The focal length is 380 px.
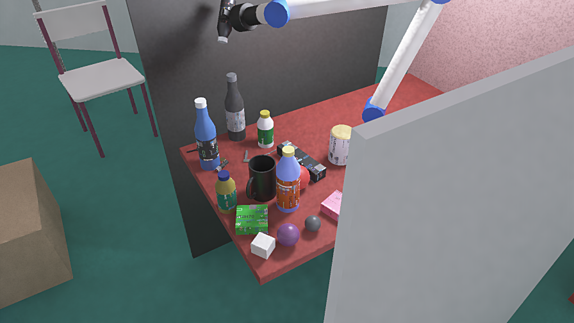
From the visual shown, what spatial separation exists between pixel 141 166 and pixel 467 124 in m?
2.367

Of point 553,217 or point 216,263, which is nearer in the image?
point 553,217

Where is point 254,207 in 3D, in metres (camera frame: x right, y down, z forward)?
(-0.088, 0.122, 1.001)

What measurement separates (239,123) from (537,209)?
2.748ft

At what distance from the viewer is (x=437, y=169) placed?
43.0cm

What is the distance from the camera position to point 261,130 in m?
1.197

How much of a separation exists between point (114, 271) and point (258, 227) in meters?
1.265

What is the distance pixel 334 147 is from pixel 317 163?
2.88 inches

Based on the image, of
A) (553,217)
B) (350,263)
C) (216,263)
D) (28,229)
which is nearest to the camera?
(350,263)

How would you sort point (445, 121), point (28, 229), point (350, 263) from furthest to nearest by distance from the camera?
1. point (28, 229)
2. point (350, 263)
3. point (445, 121)

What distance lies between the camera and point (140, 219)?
2.128 metres

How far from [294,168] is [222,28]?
0.536m

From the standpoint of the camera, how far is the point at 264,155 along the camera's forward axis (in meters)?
1.039

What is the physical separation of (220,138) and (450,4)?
96.1 centimetres

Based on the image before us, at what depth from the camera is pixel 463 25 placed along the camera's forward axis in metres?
1.357

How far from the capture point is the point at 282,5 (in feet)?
3.215

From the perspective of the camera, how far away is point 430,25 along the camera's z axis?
3.225ft

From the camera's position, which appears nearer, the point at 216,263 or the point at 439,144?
the point at 439,144

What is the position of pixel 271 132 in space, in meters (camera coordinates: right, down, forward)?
(-0.048, -0.094, 1.214)

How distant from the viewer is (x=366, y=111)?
1.181 m

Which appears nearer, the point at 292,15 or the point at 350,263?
the point at 350,263

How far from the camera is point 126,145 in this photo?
263.9cm

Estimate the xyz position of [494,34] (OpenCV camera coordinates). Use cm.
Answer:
(69.8, -42.6, 127.1)
